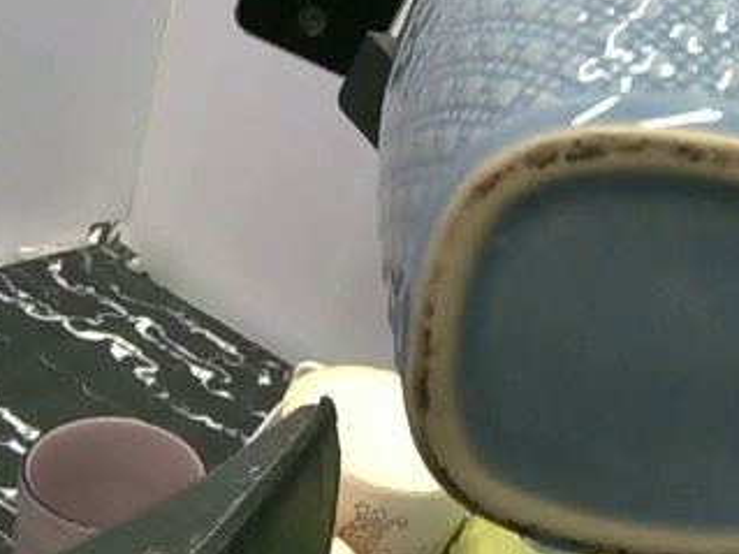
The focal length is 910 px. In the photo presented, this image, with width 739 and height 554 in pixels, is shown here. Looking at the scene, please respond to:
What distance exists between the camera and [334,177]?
30.30 inches

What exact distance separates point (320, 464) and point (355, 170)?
2.084 ft

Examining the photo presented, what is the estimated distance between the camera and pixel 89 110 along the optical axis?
0.819 metres

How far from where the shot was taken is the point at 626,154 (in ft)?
0.225

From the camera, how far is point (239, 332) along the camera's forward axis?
0.796 meters

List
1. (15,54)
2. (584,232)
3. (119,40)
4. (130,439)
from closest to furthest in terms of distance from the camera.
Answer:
(584,232) → (130,439) → (15,54) → (119,40)

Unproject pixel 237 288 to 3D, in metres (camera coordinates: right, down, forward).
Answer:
(-0.118, 0.011, 0.853)

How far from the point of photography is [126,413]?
2.126ft

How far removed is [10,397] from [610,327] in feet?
2.026

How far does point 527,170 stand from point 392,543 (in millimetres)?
355

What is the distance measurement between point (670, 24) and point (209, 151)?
78.7cm

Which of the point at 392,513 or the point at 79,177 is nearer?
the point at 392,513

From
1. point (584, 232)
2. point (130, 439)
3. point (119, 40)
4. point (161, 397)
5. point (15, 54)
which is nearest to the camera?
point (584, 232)

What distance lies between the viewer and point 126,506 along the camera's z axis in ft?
1.679

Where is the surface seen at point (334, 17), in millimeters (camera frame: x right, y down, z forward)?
(-9, -73, 261)

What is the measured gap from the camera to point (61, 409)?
2.074 feet

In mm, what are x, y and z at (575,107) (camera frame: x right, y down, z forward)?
(17, -14, 72)

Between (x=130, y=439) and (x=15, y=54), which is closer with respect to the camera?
(x=130, y=439)

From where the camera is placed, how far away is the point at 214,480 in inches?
4.44

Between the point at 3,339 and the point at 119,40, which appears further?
the point at 119,40

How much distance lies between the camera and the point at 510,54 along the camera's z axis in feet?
0.263

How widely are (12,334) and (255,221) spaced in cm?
22.4
